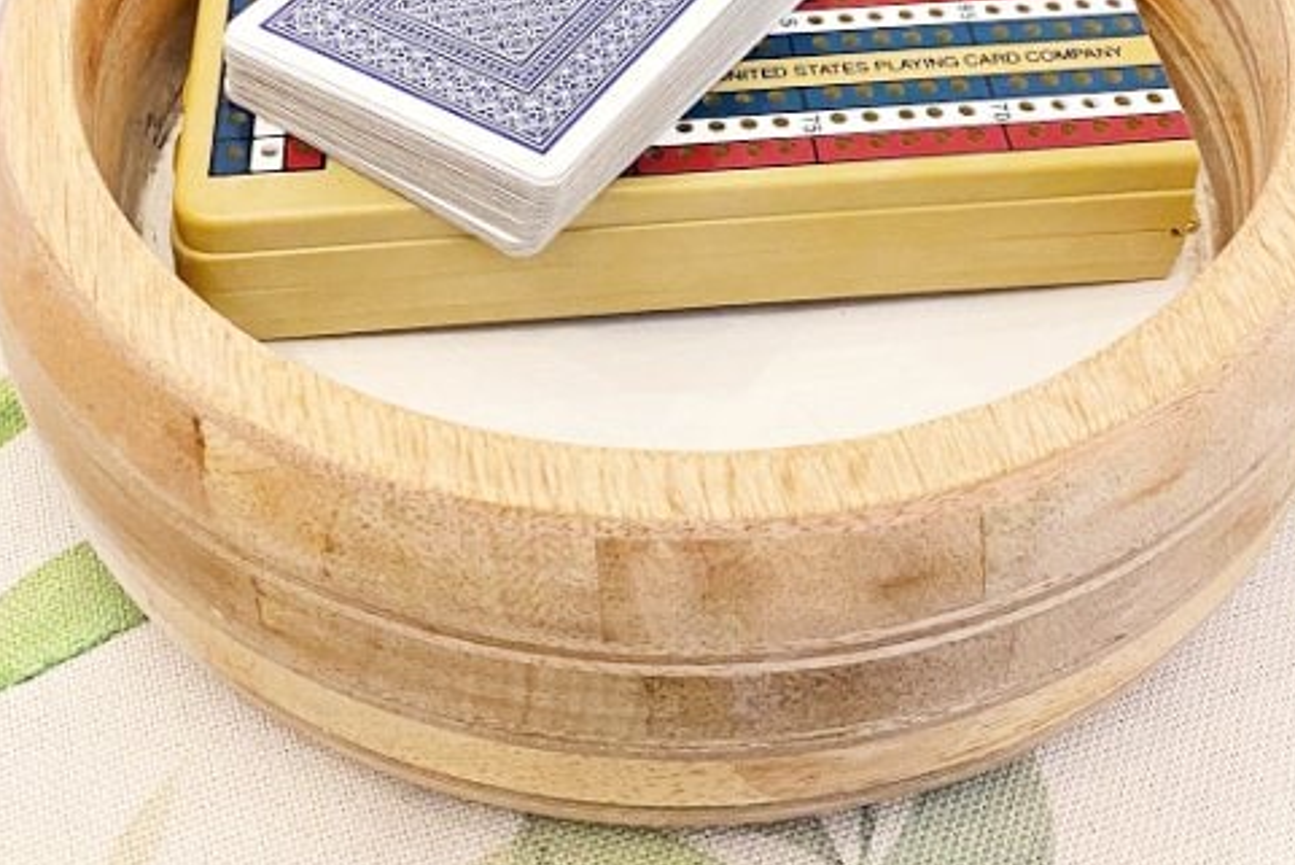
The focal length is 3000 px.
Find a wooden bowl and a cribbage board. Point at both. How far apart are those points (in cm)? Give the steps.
Wooden bowl: at (677, 551), depth ≈ 43.3 cm
Cribbage board: at (774, 163), depth ≈ 52.5 cm
Offset across the image ≈ 5.6 cm
Depth offset = 52.5 − 43.3 = 9.2 cm
Distance = √(offset across the image² + depth offset²) = √(5.6² + 9.2²) = 10.8 cm
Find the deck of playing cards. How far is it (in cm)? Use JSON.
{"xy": [534, 6], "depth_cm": 53.2}
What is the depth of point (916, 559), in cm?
43.8
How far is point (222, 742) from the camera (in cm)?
50.0
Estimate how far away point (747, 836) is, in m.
0.49
